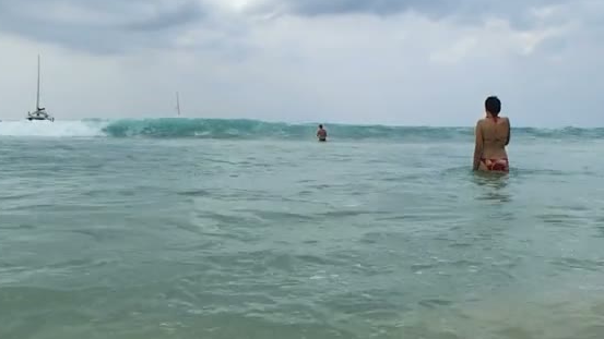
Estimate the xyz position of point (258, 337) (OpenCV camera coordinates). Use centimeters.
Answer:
(-20, 77, 275)

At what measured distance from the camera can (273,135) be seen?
4300 centimetres

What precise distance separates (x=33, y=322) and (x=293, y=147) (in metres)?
22.3

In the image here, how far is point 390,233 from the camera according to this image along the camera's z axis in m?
5.24

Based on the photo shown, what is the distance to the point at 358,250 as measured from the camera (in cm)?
455

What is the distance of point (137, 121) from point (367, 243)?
43886 mm

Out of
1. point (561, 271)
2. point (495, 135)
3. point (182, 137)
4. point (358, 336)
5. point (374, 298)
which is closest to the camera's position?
point (358, 336)

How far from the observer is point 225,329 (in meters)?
2.83

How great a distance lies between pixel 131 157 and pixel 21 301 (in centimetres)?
1335

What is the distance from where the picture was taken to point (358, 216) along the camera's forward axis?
244 inches

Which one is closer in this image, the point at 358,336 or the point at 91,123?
the point at 358,336

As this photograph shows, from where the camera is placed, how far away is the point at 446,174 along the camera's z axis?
36.5ft

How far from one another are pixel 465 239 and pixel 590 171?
9.06 meters

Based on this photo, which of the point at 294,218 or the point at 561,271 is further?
the point at 294,218

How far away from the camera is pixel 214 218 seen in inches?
233

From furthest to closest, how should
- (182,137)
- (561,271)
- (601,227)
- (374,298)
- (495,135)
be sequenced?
(182,137), (495,135), (601,227), (561,271), (374,298)

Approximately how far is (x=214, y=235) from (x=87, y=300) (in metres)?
1.85

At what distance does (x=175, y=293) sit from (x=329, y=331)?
101 cm

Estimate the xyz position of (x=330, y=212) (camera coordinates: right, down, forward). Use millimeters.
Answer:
(307, 461, 6463)

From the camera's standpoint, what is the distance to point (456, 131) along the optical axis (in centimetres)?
4860

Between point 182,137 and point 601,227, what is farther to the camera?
point 182,137

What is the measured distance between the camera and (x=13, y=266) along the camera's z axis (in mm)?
3903

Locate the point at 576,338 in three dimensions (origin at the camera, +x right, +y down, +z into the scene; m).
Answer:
(1.27, 0.78, 2.77)
